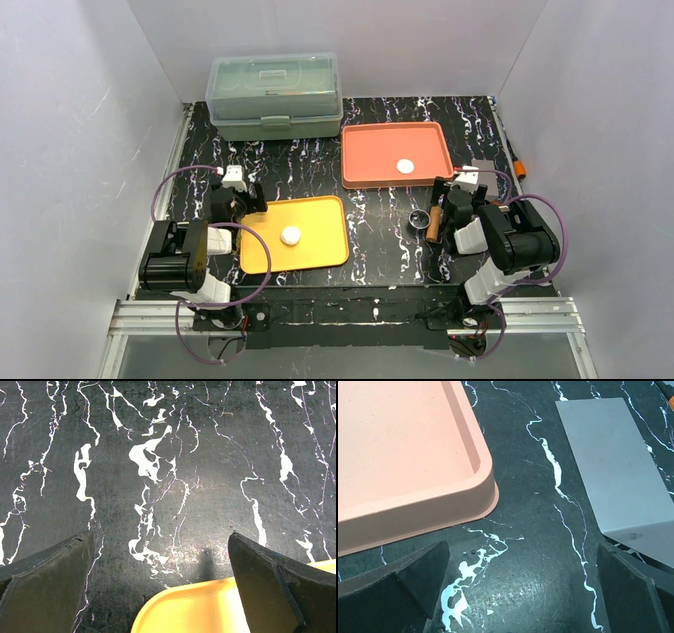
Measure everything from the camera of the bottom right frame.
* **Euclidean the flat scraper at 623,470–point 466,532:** 13.7 centimetres.
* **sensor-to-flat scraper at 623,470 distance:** 21.4 centimetres.
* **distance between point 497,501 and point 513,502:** 1.2 centimetres.
